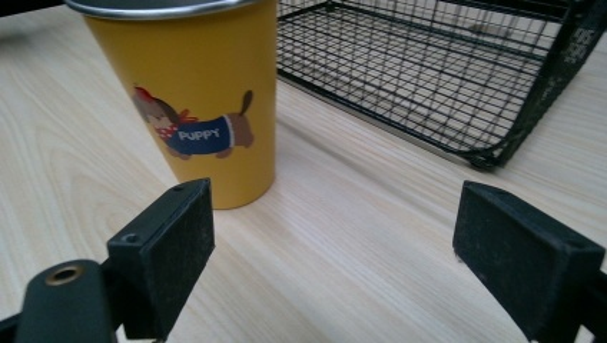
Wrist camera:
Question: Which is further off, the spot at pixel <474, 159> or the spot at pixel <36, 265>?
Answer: the spot at pixel <474, 159>

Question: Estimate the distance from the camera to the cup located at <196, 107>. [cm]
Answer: 12.9 cm

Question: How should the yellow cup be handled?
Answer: Grip its sides, keep upright

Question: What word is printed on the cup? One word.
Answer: Puppy

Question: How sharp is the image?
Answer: The image is slightly soft and grainy.

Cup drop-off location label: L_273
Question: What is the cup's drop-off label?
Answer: L_273

